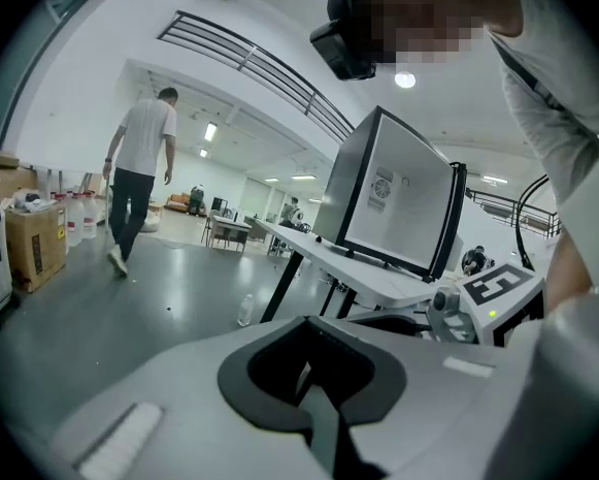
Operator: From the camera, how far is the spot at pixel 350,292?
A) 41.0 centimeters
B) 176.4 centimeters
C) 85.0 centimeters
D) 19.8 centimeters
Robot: A
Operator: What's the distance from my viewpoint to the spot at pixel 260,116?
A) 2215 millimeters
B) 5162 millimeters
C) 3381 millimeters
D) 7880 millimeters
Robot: A
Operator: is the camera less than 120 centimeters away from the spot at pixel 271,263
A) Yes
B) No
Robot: B
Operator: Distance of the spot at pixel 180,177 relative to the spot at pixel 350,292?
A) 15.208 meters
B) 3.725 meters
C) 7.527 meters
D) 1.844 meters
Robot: C
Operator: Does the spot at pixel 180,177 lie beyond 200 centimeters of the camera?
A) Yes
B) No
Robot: A
